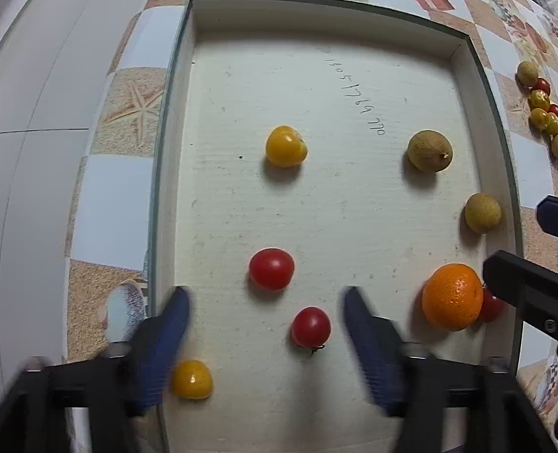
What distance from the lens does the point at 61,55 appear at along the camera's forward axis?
2.515 feet

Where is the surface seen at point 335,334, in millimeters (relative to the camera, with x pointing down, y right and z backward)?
(61, 32, -158)

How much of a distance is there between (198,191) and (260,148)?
4.3 cm

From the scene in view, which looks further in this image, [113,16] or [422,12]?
[113,16]

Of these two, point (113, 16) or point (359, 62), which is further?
point (113, 16)

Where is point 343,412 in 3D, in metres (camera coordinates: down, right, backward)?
(0.112, 0.040, -0.153)

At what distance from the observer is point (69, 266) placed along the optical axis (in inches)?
5.90

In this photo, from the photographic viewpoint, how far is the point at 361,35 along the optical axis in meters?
0.183

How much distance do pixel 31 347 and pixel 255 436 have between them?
950mm

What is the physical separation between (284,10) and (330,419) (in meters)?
0.264

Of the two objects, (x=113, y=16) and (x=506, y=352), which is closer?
(x=506, y=352)

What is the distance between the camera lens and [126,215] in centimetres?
15.7

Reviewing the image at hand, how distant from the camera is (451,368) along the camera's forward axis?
68 mm

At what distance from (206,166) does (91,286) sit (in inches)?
3.92

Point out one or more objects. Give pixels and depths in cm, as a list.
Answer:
- red tomato [311, 327]: 14.1 cm
- shallow tray [325, 14]: 16.7 cm
- orange [452, 295]: 13.5 cm

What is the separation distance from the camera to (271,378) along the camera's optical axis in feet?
0.499

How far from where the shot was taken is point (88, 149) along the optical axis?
162 mm

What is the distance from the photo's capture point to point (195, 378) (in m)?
0.135
